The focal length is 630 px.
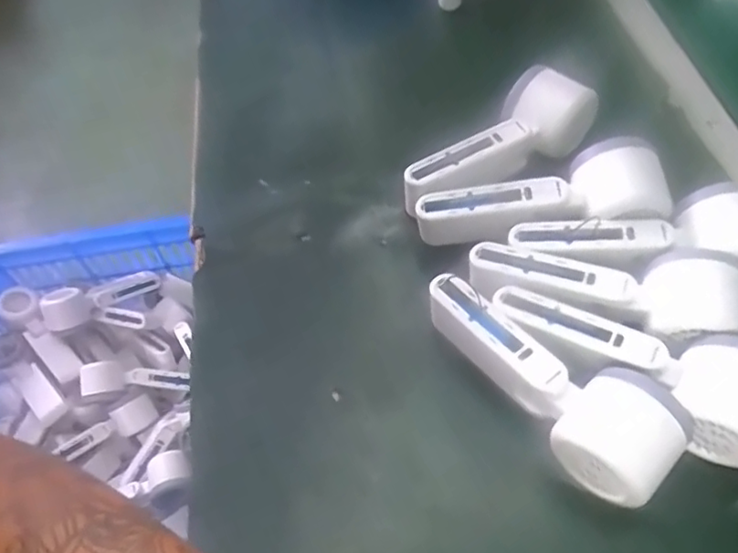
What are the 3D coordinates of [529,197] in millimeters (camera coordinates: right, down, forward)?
(107, -53, 418)

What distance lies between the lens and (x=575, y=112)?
459 millimetres

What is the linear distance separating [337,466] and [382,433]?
0.033m

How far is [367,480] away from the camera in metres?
0.372

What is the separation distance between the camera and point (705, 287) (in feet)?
1.172

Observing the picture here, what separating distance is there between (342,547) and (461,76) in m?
0.553

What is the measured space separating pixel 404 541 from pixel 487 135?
0.903ft

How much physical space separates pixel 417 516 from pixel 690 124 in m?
0.375

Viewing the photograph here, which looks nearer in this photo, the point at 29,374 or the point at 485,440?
the point at 485,440

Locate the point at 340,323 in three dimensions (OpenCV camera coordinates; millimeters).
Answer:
(-19, 31, 416)

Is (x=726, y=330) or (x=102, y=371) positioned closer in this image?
(x=726, y=330)

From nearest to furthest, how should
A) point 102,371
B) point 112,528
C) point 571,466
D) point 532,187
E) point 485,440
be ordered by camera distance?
1. point 112,528
2. point 571,466
3. point 485,440
4. point 532,187
5. point 102,371

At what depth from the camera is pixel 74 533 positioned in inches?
11.00

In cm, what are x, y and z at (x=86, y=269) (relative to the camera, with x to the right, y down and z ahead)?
(-38.8, -0.9, 86.1)

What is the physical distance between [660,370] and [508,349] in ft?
0.275

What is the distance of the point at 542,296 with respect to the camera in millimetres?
383

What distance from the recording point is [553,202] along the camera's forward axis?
41.7cm

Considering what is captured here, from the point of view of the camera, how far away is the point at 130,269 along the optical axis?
889 millimetres

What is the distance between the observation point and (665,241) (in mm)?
397

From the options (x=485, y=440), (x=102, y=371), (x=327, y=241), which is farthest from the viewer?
(x=102, y=371)

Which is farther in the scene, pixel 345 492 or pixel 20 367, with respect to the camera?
pixel 20 367

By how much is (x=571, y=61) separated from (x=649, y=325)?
1.798 ft

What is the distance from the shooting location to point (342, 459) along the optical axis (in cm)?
37.8
